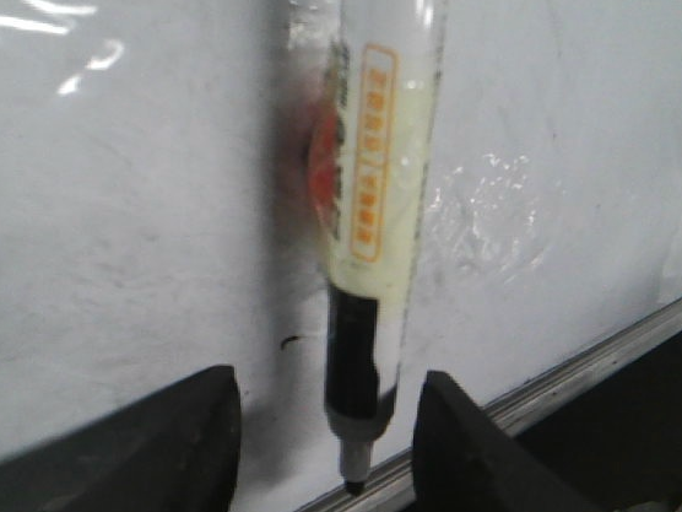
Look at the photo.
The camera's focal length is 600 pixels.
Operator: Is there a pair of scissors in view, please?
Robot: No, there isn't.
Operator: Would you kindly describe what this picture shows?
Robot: A pen-like object with an orange-printed label is seen close up over a shiny whitish surface, with two dark gripper fingers at the bottom of the view.
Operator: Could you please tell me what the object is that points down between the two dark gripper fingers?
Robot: It looks like a marker or pen with its tip pointing downwards.
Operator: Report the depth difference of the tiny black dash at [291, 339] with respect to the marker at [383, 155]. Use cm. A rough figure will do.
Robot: Estimated 5 cm.
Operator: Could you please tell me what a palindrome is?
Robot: A palindrome is a word or phrase that reads the same forwards and backwards, such as "level".
